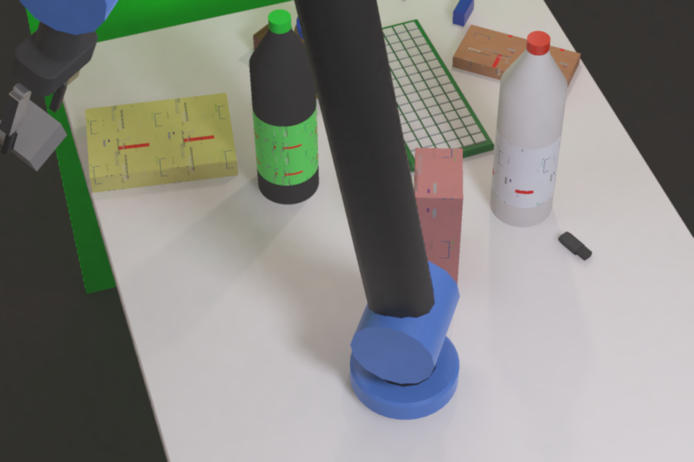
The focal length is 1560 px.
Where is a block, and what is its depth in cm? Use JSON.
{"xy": [36, 136], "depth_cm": 186.3}
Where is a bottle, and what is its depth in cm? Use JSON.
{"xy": [284, 114], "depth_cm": 208.3}
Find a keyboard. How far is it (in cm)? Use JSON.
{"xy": [429, 96], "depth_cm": 233.8}
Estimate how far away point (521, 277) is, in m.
2.12
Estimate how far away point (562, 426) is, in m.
1.96
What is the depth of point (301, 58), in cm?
204.4
